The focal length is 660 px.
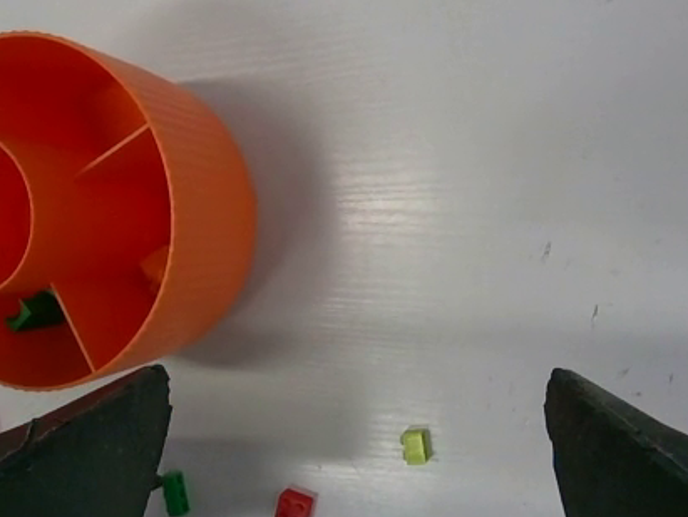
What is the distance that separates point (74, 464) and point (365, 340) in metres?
0.233

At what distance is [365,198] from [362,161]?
18 millimetres

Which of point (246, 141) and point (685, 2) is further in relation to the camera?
point (246, 141)

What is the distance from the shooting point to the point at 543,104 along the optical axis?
0.299 meters

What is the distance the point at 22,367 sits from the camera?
0.305 meters

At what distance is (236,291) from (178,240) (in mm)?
70

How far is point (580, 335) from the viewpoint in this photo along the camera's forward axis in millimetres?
297

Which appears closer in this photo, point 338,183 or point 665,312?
point 665,312

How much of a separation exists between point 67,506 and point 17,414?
1.144ft

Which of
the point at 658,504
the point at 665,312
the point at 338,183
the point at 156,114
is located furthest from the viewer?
the point at 338,183

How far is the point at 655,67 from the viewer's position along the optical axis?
11.16 inches

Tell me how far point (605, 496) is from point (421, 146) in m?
0.233

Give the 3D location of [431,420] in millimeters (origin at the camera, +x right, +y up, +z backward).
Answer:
(43, -81, -321)

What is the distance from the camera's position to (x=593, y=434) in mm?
112

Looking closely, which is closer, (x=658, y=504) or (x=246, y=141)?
(x=658, y=504)

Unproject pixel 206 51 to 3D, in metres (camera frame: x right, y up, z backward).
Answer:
(-0.071, 0.108, -0.355)

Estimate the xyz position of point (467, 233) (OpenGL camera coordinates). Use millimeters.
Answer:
(59, 12, -312)

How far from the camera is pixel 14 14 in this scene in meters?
0.396

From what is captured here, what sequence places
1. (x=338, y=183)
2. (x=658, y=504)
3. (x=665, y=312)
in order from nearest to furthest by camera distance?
(x=658, y=504), (x=665, y=312), (x=338, y=183)

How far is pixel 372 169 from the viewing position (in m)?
0.327

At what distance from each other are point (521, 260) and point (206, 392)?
184mm

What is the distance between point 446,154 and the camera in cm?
31.5

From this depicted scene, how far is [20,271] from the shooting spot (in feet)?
0.828
